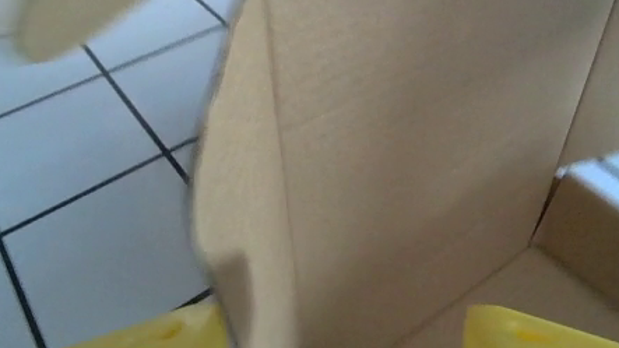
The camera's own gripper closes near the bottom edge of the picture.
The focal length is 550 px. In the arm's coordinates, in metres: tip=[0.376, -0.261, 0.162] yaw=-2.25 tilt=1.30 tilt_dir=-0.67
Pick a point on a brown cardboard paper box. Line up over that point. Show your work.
Brown cardboard paper box: pixel (479, 10)
Going straight down, the gripper lands: below the image
Gap right in the image ≈ 0.036 m
Gap up in the image ≈ 0.082 m
Image right, in the arm's axes = (cos(yaw), sin(yaw)) = (cos(-2.25), sin(-2.25)) = (-0.628, -0.778)
Image up, in the arm's axes = (-sin(yaw), cos(yaw)) = (0.778, -0.628)
Move = gap right · image right + gap up · image up = 0.036 · (-0.628, -0.778) + 0.082 · (0.778, -0.628) = (0.041, -0.080) m
New position = tip + move = (0.376, -0.261) + (0.041, -0.080) = (0.417, -0.341) m
Distance to move = √(0.041² + (-0.080)²) = 0.090 m
Lined up to begin with (within 0.02 m)? 0.090 ≥ 0.02, so no
